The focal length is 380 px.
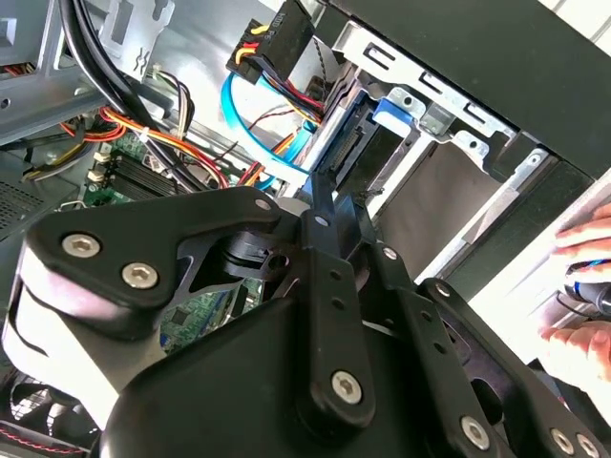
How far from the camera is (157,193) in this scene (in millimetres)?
345

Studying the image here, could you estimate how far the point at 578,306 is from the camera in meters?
0.39

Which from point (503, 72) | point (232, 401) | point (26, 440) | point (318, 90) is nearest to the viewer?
point (232, 401)

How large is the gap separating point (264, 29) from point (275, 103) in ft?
0.59

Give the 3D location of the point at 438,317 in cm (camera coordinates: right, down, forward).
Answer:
(3.4, 2.3, 9.6)

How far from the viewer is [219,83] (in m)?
0.31

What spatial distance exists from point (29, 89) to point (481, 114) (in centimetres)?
23.0

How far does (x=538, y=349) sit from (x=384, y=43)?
425 mm

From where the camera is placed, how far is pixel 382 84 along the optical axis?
0.535ft

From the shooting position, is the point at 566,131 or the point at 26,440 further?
the point at 26,440

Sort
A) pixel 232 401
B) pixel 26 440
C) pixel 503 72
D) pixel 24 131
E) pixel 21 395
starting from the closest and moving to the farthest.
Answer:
pixel 232 401, pixel 503 72, pixel 24 131, pixel 26 440, pixel 21 395

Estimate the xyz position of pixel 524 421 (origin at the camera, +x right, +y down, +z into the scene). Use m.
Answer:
(0.048, 0.043, 0.082)

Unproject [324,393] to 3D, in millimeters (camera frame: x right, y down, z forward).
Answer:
(3, 27, 61)

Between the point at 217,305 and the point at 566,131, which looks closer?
the point at 566,131

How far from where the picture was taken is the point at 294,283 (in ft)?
0.31

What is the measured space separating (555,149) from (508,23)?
5.3 cm

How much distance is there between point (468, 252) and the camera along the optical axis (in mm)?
178

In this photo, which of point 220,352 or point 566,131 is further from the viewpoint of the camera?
point 566,131

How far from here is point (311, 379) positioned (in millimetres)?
63

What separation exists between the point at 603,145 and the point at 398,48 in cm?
9.0

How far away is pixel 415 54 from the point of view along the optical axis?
0.14 metres

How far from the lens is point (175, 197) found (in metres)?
0.10
